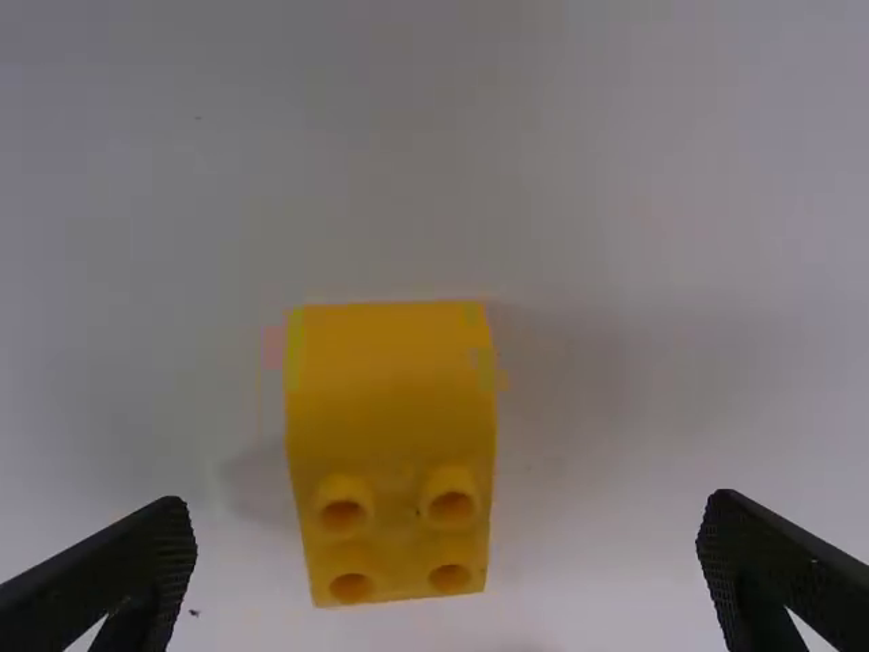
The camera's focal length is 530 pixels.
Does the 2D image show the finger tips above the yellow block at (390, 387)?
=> no
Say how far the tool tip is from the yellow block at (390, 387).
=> 34mm
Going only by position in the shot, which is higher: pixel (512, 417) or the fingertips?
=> pixel (512, 417)
